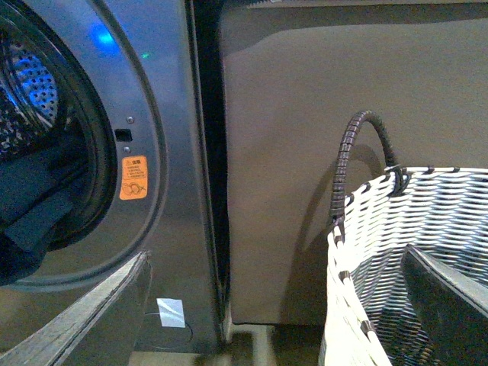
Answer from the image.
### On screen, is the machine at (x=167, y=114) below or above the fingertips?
above

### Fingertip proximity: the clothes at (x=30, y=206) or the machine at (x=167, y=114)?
machine

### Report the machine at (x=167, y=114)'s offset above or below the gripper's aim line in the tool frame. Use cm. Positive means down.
2.2

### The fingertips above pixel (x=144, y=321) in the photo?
yes

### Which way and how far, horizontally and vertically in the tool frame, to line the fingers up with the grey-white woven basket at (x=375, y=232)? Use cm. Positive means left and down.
[-13.0, 13.2]

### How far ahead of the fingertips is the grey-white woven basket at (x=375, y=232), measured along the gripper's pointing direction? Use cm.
17.7

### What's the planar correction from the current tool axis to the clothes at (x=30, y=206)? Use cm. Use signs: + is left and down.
[27.1, 13.5]

